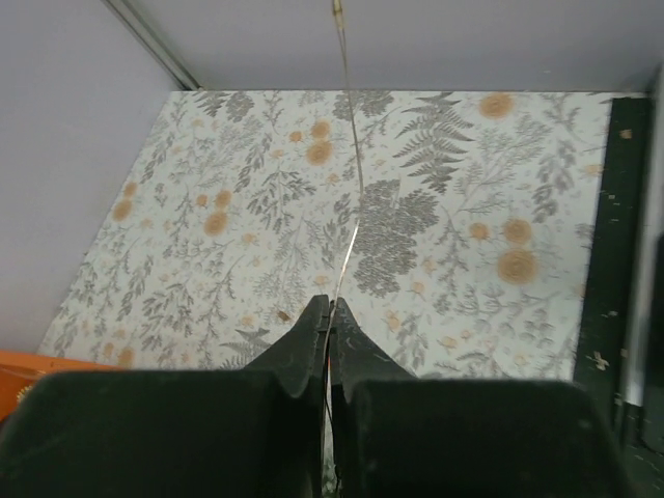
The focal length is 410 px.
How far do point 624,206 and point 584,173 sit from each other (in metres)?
0.053

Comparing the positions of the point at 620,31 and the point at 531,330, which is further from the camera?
the point at 620,31

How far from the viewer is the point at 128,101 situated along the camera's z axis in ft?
2.241

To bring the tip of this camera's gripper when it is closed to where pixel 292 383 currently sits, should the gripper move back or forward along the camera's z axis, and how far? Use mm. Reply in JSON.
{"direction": "back", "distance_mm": 78}

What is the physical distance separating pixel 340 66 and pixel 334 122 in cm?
10.3

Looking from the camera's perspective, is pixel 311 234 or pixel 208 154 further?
pixel 208 154

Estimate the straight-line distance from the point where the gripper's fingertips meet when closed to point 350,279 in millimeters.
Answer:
335

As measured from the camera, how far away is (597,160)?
0.435 metres

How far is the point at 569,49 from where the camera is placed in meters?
0.476

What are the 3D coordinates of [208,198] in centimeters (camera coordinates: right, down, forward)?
(-19.1, -8.3, 61.6)

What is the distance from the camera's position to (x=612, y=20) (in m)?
0.432

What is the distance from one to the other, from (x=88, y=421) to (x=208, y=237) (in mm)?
580

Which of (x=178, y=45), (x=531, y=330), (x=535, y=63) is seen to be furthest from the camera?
(x=178, y=45)

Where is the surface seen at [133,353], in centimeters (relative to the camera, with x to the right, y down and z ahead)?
(-27.5, 13.8, 55.2)

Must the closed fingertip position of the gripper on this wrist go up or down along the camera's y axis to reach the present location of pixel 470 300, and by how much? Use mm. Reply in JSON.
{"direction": "down", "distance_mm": 31}

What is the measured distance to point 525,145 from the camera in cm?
47.1

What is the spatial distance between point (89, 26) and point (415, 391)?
77.3cm

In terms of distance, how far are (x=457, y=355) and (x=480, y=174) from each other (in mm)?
213

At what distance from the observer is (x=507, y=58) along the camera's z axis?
1.684 ft

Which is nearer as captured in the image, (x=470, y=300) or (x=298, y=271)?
(x=470, y=300)

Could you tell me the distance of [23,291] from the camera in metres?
0.587

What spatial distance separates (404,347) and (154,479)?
1.380 ft

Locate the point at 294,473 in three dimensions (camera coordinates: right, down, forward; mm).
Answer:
(-6, 31, 57)

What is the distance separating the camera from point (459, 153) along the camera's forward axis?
498mm

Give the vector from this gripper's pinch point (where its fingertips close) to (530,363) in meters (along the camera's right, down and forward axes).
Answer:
(0.191, 0.087, 0.235)

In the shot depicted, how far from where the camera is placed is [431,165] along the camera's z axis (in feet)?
1.653

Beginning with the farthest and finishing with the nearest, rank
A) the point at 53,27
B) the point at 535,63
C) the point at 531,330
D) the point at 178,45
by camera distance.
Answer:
1. the point at 178,45
2. the point at 53,27
3. the point at 535,63
4. the point at 531,330
